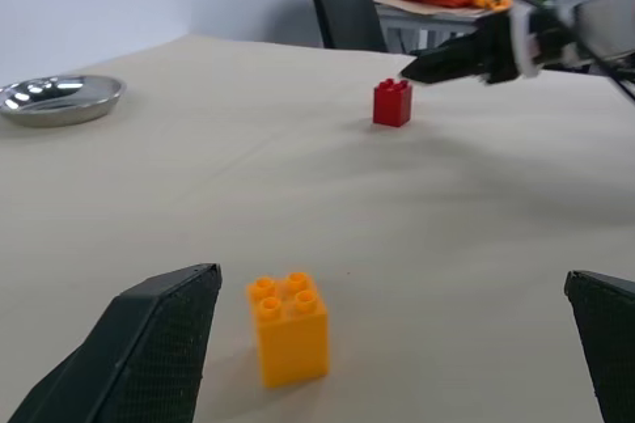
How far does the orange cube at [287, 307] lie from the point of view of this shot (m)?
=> About 0.224 m.
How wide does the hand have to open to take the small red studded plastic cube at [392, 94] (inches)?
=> roughly 1.4 in
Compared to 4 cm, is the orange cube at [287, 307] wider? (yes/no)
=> no
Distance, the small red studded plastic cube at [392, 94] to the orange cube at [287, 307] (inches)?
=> About 13.9 in.
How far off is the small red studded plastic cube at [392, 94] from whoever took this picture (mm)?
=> The camera is 520 mm from the small red studded plastic cube at [392, 94].
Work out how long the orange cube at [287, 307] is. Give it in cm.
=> Approximately 4.7 cm.
